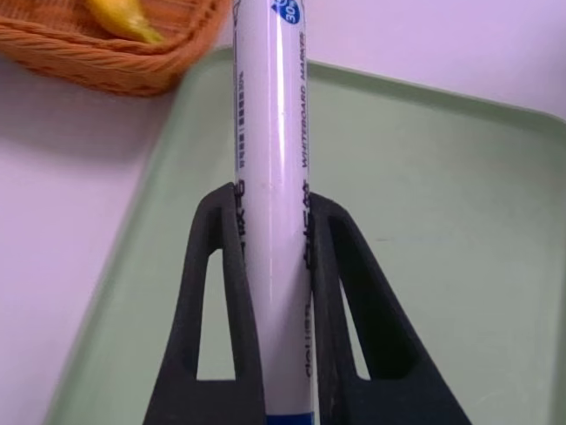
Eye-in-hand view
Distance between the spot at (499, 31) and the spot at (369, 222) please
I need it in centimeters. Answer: 18.2
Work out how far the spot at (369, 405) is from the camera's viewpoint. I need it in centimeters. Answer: 6.7
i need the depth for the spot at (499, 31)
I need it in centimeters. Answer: 42.1
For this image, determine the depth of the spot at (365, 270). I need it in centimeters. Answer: 9.0
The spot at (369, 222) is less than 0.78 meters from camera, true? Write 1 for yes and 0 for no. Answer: 1
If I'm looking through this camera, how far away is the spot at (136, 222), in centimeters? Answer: 34.7
